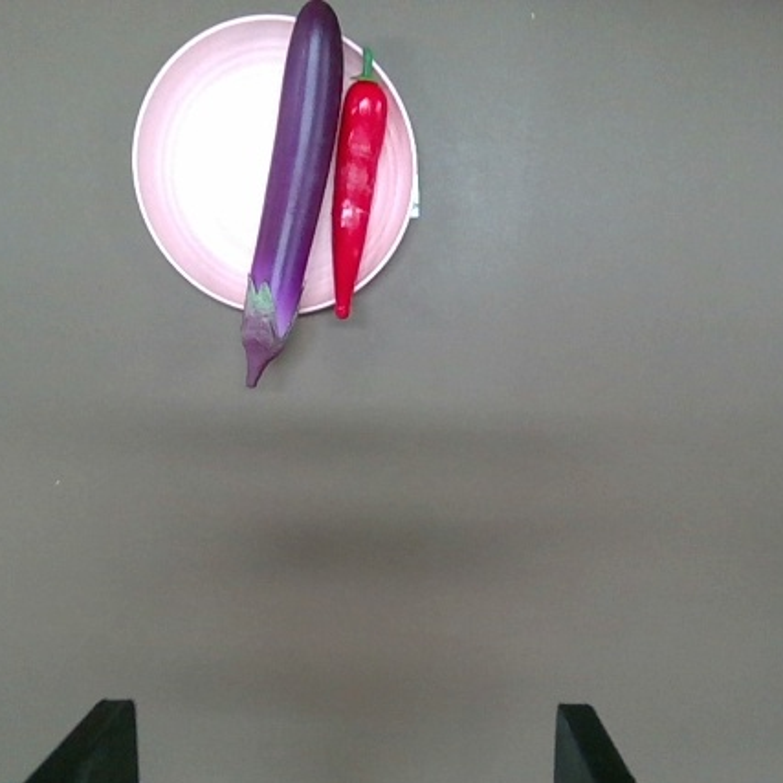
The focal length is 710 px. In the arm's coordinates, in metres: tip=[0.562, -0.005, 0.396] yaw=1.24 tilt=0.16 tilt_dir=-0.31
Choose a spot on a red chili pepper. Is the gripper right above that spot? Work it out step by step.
Red chili pepper: pixel (365, 101)
Spot straight below the gripper: (378, 400)
Gap right in the picture ≈ -0.004 m
Gap up in the picture ≈ 0.208 m
Picture right, in the arm's axes = (cos(yaw), sin(yaw)) = (cos(1.24), sin(1.24)) = (0.325, 0.946)
Picture up, in the arm's axes = (-sin(yaw), cos(yaw)) = (-0.946, 0.325)
Move = gap right × picture right + gap up × picture up = -0.004 × (0.325, 0.946) + 0.208 × (-0.946, 0.325) = (-0.198, 0.064) m
New position = tip + move = (0.562, -0.005) + (-0.198, 0.064) = (0.364, 0.059) m
Length of the move = √((-0.198)² + 0.064²) = 0.208 m
Lined up (within 0.02 m)? 0.208 ≥ 0.02, so no
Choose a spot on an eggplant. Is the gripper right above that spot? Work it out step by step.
Eggplant: pixel (312, 72)
Spot straight below the gripper: (378, 400)
Gap right in the picture ≈ -0.036 m
Gap up in the picture ≈ 0.218 m
Picture right, in the arm's axes = (cos(yaw), sin(yaw)) = (cos(1.24), sin(1.24)) = (0.325, 0.946)
Picture up, in the arm's axes = (-sin(yaw), cos(yaw)) = (-0.946, 0.325)
Move = gap right × picture right + gap up × picture up = -0.036 × (0.325, 0.946) + 0.218 × (-0.946, 0.325) = (-0.218, 0.037) m
New position = tip + move = (0.562, -0.005) + (-0.218, 0.037) = (0.344, 0.032) m
Length of the move = √((-0.218)² + 0.037²) = 0.221 m
Lined up (within 0.02 m)? 0.221 ≥ 0.02, so no
